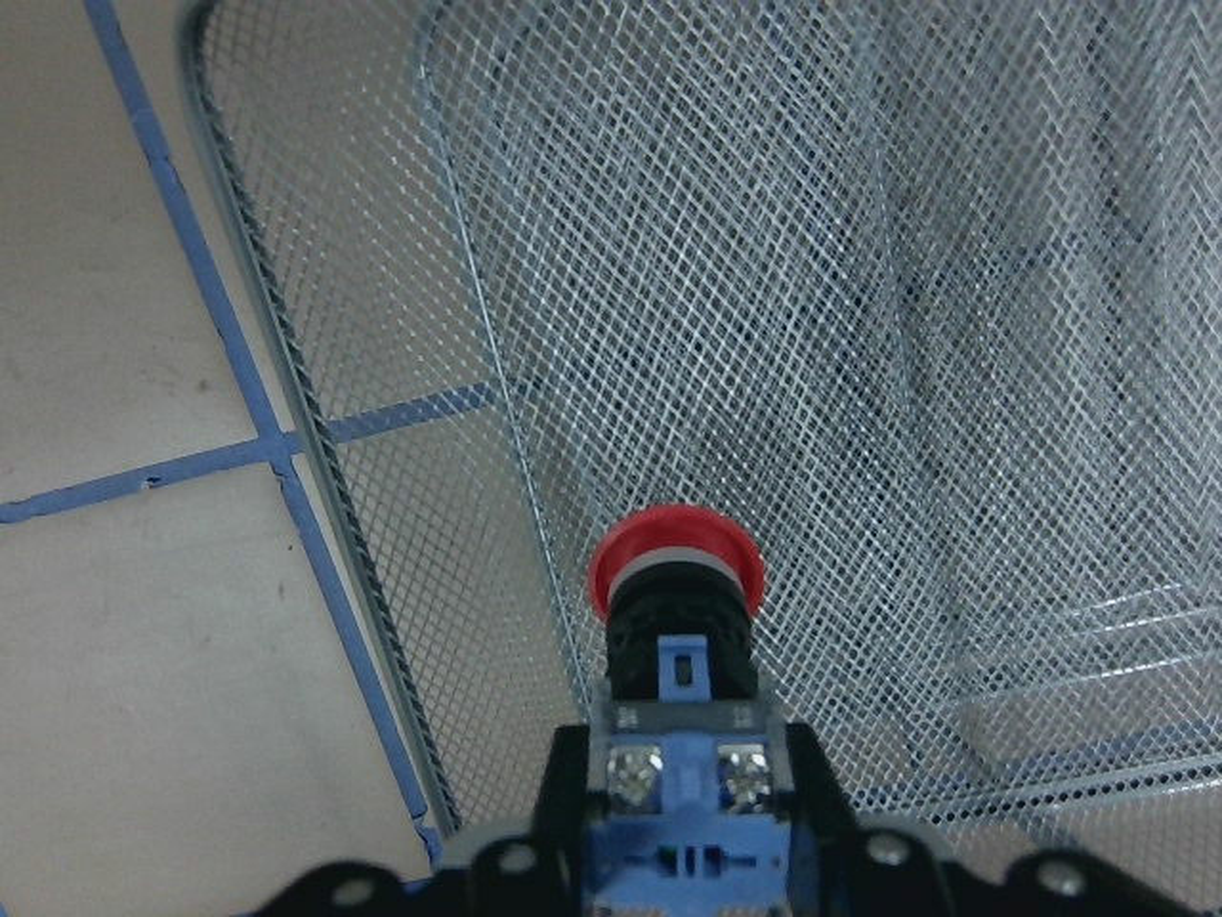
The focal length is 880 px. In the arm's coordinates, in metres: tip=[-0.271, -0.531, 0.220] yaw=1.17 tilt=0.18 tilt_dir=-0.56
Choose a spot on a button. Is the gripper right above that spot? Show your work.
Button: at (673, 575)
Spot straight below the gripper: (657, 459)
Offset right in the picture ≈ 0.000 m
Offset up in the picture ≈ 0.027 m (as if seen from straight overhead; perspective puts the point's pixel below the landing spot)
Picture right, in the arm's axes = (cos(yaw), sin(yaw)) = (cos(1.17), sin(1.17)) = (0.390, 0.921)
Picture up, in the arm's axes = (-sin(yaw), cos(yaw)) = (-0.921, 0.390)
Move = offset right · picture right + offset up · picture up = 0.000 · (0.390, 0.921) + 0.027 · (-0.921, 0.390) = (-0.025, 0.011) m
New position = tip + move = (-0.271, -0.531) + (-0.025, 0.011) = (-0.296, -0.520) m
Distance to move = √((-0.025)² + 0.011²) = 0.027 m
Lined up (within 0.02 m)? 0.027 ≥ 0.02, so no
